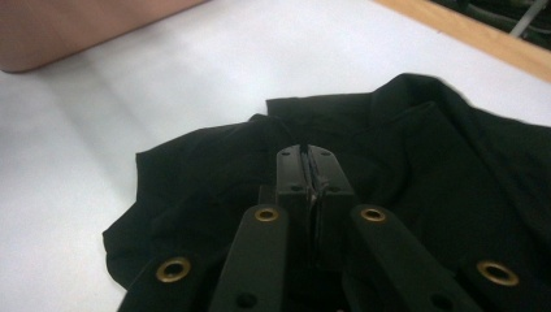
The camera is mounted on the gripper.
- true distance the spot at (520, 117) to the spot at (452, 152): 4.2in.
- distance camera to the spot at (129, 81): 9.8in.
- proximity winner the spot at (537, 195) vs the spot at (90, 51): The spot at (537, 195).
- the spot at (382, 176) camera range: 7.2in.
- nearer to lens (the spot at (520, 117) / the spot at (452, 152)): The spot at (452, 152).
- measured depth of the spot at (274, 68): 10.4in.
